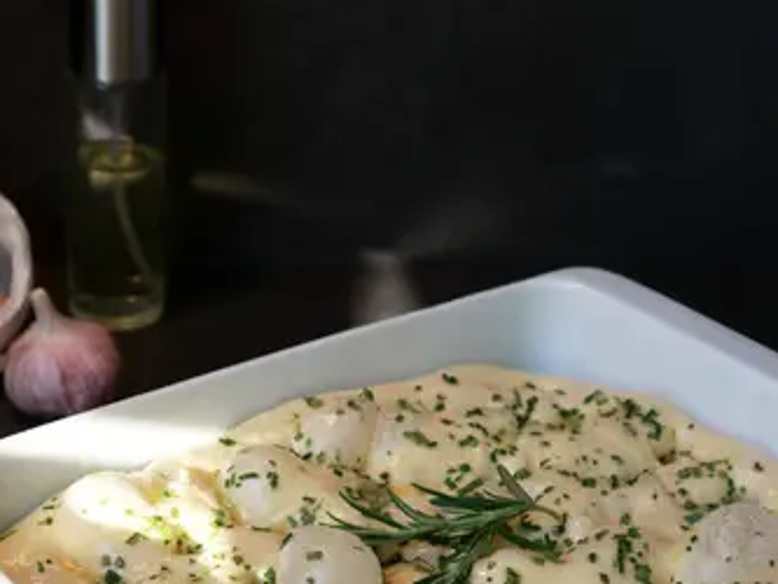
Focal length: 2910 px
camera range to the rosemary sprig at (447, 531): 101.5 cm.
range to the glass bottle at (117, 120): 123.6 cm.
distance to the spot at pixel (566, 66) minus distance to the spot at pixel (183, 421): 24.2 cm.
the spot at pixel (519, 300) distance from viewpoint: 114.8 cm.
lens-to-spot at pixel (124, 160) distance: 124.3 cm.
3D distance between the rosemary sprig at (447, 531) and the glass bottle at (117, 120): 30.8 cm.
